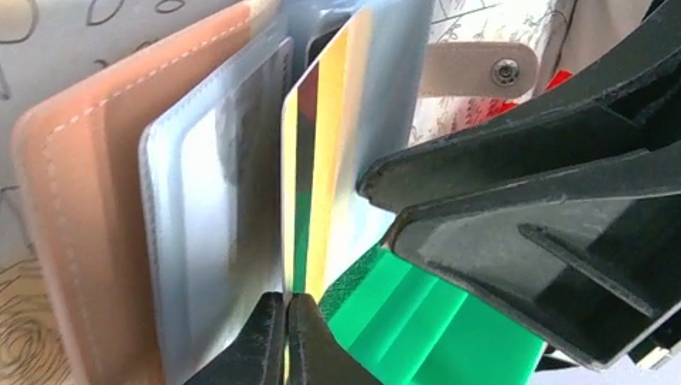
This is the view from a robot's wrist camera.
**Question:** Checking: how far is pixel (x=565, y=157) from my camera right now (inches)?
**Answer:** ~7.6 inches

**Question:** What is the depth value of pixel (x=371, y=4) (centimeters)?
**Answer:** ~15.0 centimeters

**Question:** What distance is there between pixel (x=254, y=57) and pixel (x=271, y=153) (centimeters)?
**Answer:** ~2.5 centimeters

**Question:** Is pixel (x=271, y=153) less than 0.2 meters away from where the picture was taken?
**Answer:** yes

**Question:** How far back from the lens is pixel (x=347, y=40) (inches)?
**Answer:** ~5.6 inches

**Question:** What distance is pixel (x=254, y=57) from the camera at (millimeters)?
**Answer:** ~118 millimeters

